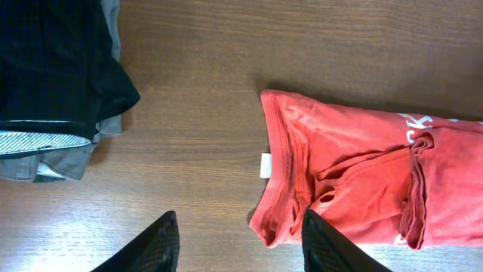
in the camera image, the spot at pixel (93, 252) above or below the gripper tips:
below
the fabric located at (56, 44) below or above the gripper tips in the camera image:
above
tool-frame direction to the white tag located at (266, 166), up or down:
down
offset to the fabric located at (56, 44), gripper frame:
left: 155 mm, up: 52 mm and forward: 144 mm
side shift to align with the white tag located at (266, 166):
right: 32 mm
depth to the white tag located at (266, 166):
334 mm
